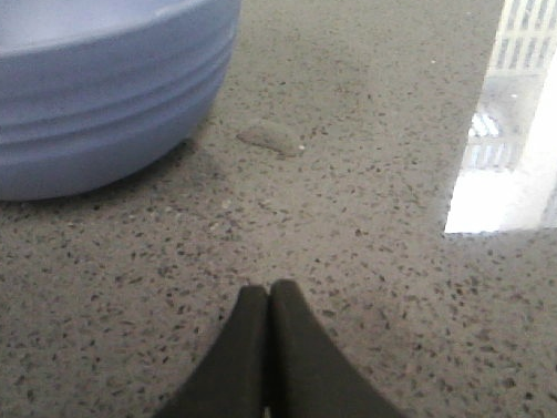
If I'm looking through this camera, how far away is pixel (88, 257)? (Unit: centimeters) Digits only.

17.5

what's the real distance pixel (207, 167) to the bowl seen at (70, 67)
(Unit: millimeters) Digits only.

85

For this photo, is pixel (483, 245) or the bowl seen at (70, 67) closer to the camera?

bowl seen at (70, 67)

